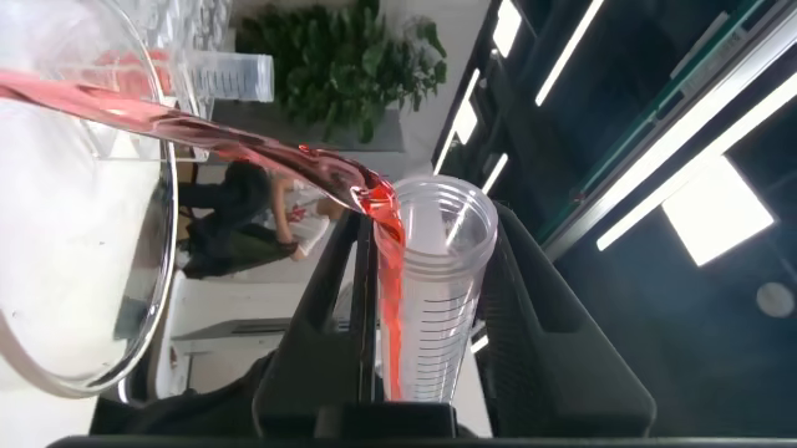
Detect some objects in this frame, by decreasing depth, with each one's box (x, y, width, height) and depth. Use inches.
- green leafy plant: [237, 0, 210, 143]; 99.1 in
- clear plastic cup: [0, 0, 177, 397]; 10.6 in

